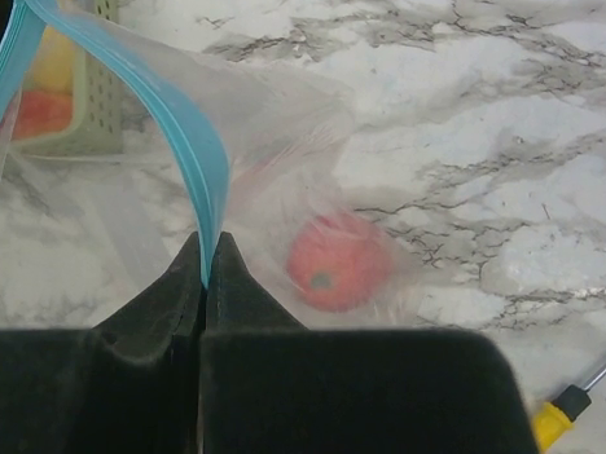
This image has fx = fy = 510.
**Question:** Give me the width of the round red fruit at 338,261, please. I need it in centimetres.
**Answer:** approx. 7.3 centimetres

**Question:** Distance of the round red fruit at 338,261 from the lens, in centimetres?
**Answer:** approx. 36.1 centimetres

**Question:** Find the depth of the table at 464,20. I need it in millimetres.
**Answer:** approx. 383 millimetres

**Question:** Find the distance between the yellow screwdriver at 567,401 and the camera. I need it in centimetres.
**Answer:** approx. 30.3 centimetres

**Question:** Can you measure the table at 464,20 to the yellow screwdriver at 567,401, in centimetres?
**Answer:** approx. 26.8 centimetres

